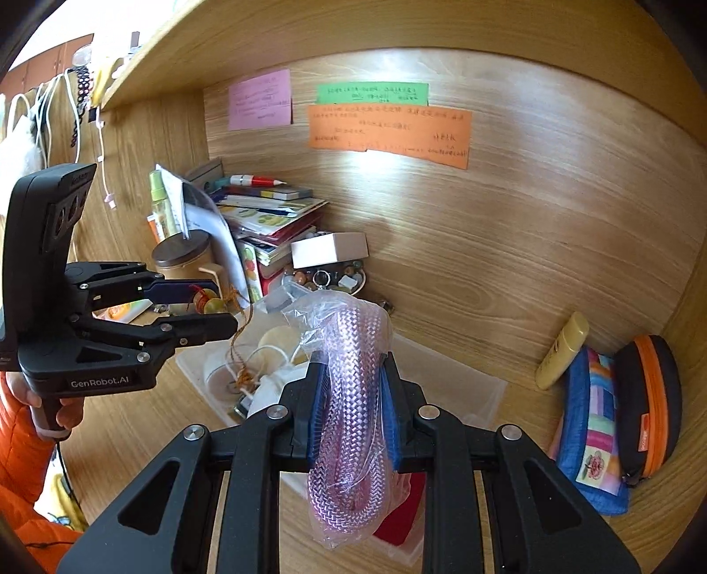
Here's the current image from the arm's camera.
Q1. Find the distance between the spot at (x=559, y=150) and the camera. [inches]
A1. Depth: 6.7 in.

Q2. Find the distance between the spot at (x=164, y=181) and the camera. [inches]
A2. Depth: 11.3 in.

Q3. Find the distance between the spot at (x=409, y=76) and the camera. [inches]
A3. Depth: 8.2 in.

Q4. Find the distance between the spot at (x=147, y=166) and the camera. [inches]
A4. Depth: 12.8 in.

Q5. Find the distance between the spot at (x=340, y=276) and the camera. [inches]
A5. Depth: 13.1 in.

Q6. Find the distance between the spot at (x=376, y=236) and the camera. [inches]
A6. Depth: 13.4 in.

